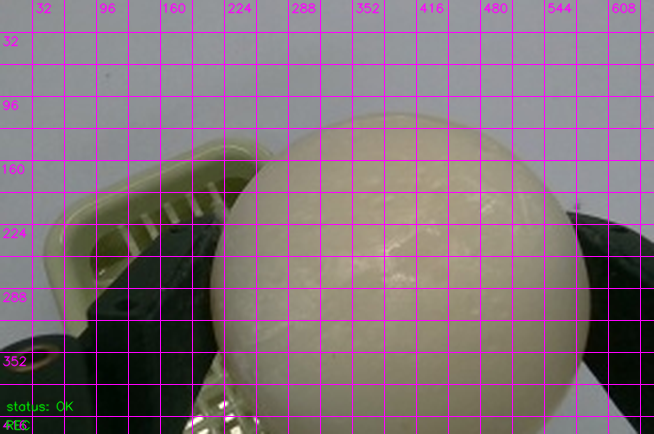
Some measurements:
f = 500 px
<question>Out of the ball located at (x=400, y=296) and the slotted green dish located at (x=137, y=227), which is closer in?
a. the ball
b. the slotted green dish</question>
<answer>a.</answer>
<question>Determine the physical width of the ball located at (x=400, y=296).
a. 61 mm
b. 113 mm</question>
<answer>a.</answer>
